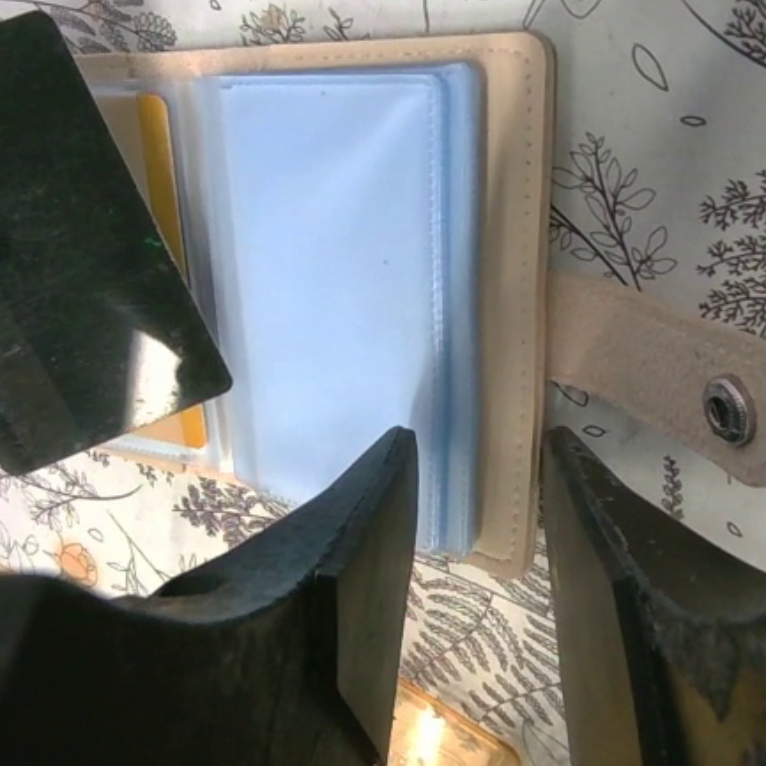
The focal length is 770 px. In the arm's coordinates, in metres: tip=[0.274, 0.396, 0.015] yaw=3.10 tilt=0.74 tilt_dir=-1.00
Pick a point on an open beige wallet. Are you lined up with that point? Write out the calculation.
Open beige wallet: at (517, 271)
Going straight down, the gripper lands at: (482, 441)
Error right in the image ~ 0.007 m
Error up in the image ~ 0.034 m
Image right, in the arm's axes = (cos(yaw), sin(yaw)) = (cos(3.10), sin(3.10)) = (-0.999, 0.042)
Image up, in the arm's axes = (-sin(yaw), cos(yaw)) = (-0.042, -0.999)
Move = error right * image right + error up * image up = 0.007 * (-0.999, 0.042) + 0.034 * (-0.042, -0.999) = (-0.008, -0.034) m
Goal = tip + move = (0.274, 0.396) + (-0.008, -0.034) = (0.266, 0.362) m
Length of the move = sqrt((-0.008)**2 + (-0.034)**2) = 0.035 m
Lined up (within 0.02 m)? 0.035 >= 0.02, so no
